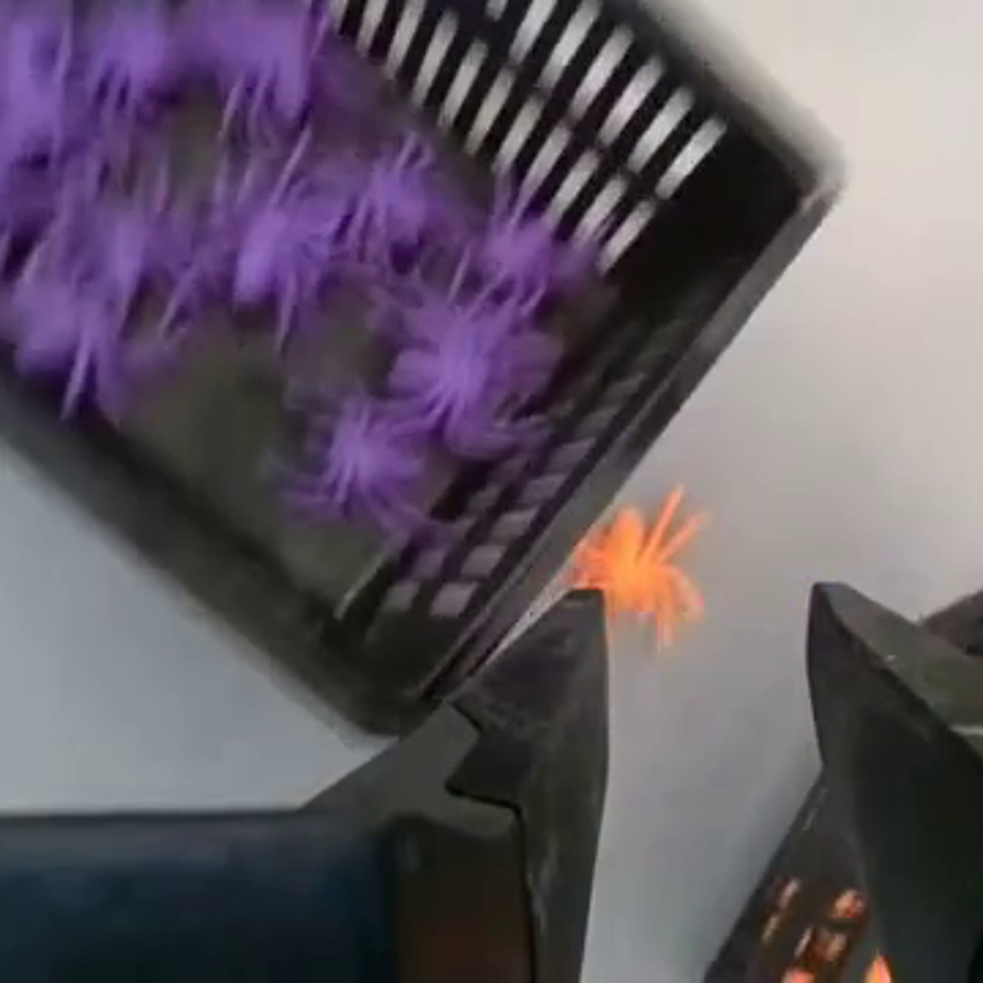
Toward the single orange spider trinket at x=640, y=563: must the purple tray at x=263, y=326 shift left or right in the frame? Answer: right
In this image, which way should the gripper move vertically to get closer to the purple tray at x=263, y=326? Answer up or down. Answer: up
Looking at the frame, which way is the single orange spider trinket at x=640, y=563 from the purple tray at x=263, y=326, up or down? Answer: down
